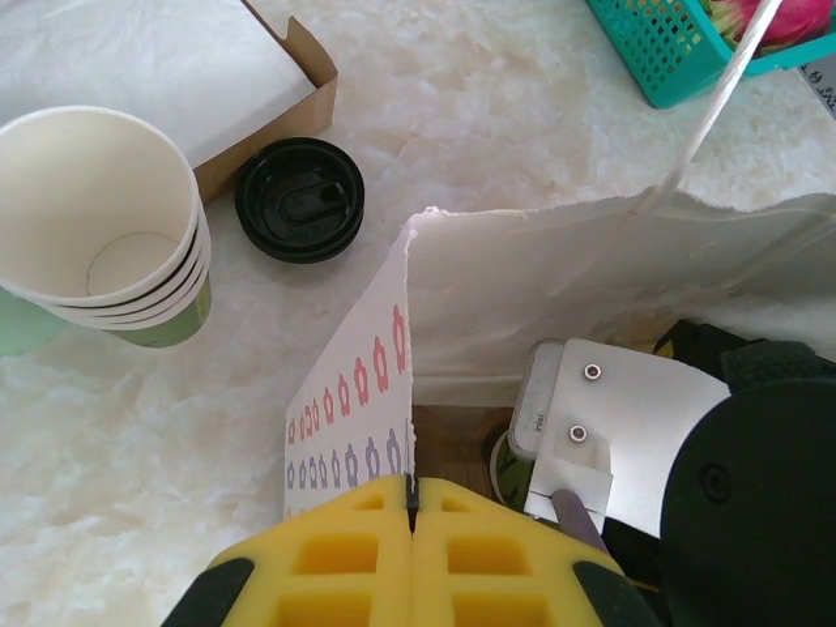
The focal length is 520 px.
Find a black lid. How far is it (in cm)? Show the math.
Pixel: (301, 195)
Endpoints: (235, 201), (363, 201)
Apparent size = 363 − 235 = 128 px
True size ≈ 8.8 cm
Depth = focal length × true size ÷ apparent size = 520 × 8.8 ÷ 128 = 35.8 cm
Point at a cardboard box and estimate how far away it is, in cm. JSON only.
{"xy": [308, 116], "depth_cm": 37.9}
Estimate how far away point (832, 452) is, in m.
0.065
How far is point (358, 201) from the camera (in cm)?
36.7
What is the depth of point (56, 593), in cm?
29.8
